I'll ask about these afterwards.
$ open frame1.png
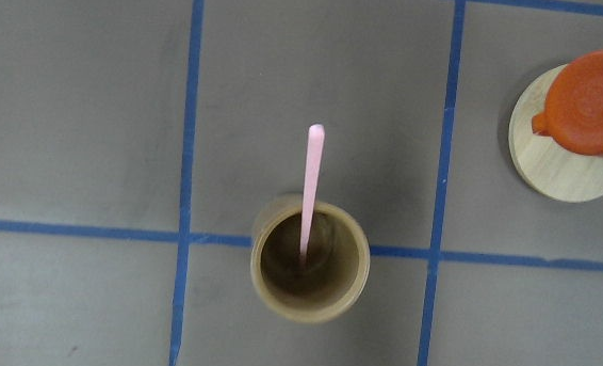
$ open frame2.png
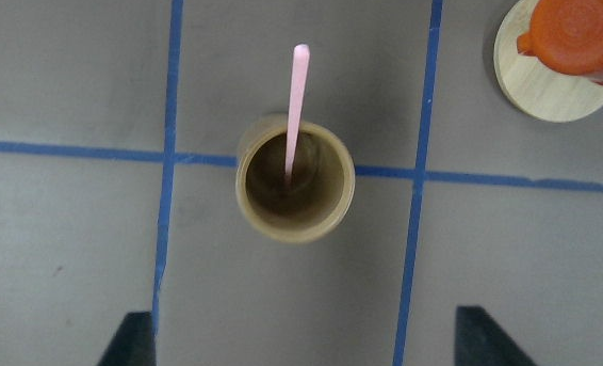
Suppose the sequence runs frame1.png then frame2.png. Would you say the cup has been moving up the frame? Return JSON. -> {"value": "yes"}
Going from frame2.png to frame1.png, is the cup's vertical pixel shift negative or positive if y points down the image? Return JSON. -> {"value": "positive"}
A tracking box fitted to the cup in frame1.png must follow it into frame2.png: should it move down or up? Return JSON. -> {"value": "up"}
